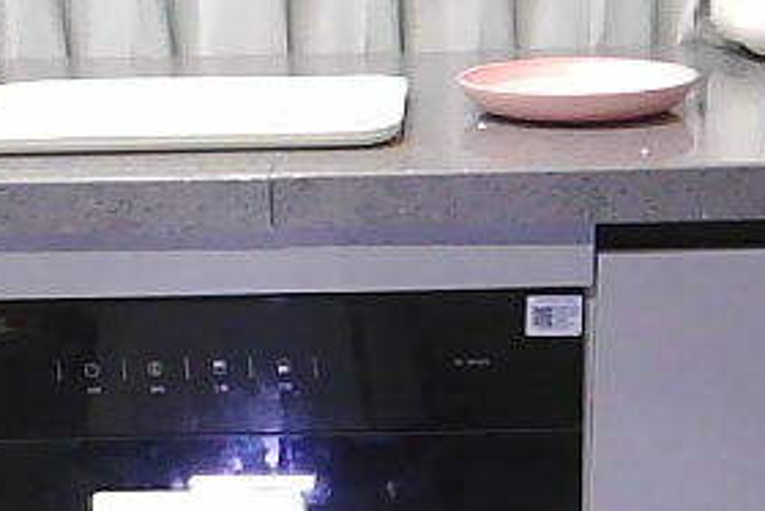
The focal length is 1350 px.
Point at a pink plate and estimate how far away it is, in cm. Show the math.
Location: (624, 97)
Endpoints: (463, 90), (687, 90)
Span in pixels = 687 - 463 = 224 px
Actual span: about 17.5 cm
Distance = focal length * actual span / span in pixels = 1350 * 17.5 / 224 = 105.5 cm
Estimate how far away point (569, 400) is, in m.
0.995
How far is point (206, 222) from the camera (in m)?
0.938
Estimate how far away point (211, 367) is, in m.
0.992
